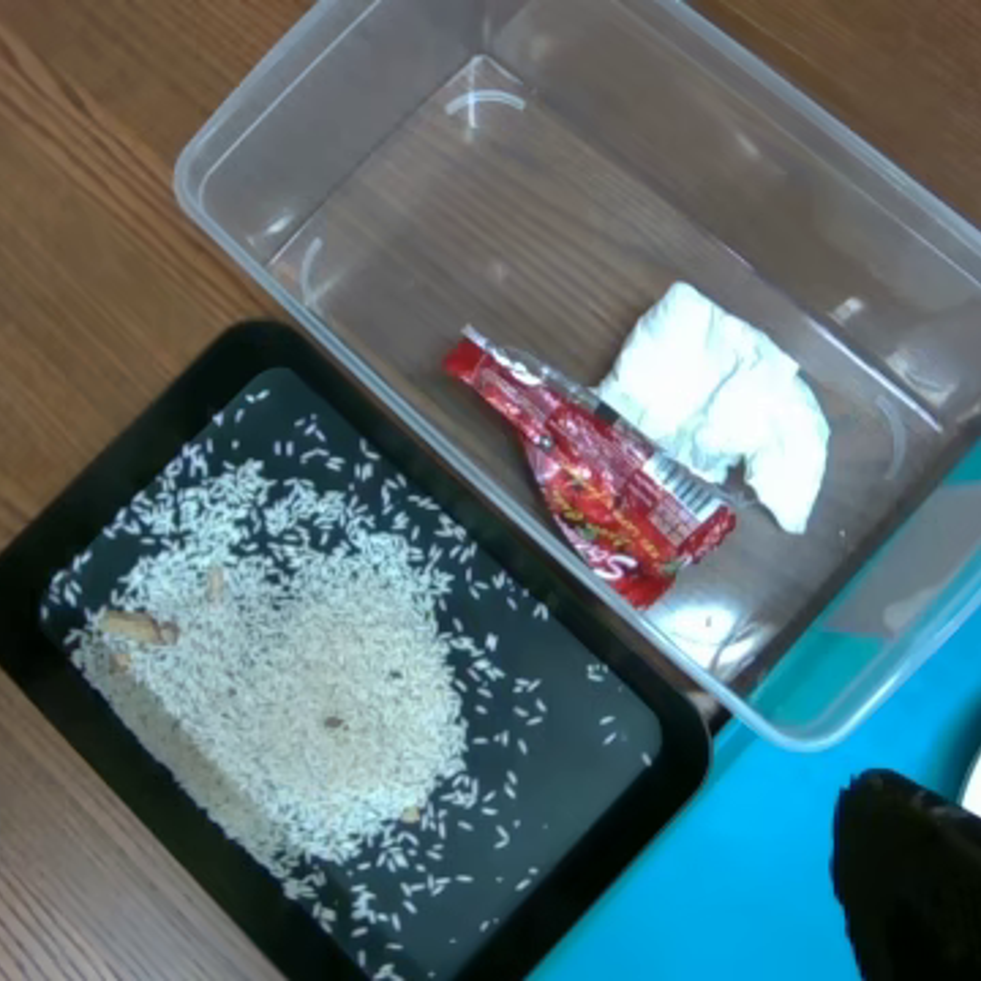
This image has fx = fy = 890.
Looking at the picture, what's the actual width of the white napkin? In cm, please. Leave out the unit.
6.2
The white napkin — how long is it? In cm, please. Leave out the unit.
9.8
